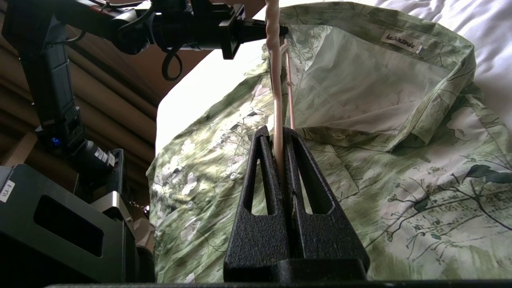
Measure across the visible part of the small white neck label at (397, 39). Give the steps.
Real span ≈ 5.2 cm
Opposite edges: (383, 34), (421, 48)
Span in pixels = √((421 - 383)² + (48 - 34)²) = 40 px
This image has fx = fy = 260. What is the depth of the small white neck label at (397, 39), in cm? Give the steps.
Distance from the camera = focal length × real span / span in pixels = 260 × 5.2 / 40 = 33.8 cm
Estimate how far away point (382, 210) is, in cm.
28.5
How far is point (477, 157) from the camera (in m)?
0.246
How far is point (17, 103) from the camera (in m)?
1.292
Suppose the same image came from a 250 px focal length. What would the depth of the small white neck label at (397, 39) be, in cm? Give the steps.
Distance from the camera = focal length × real span / span in pixels = 250 × 5.2 / 40 = 32.5 cm
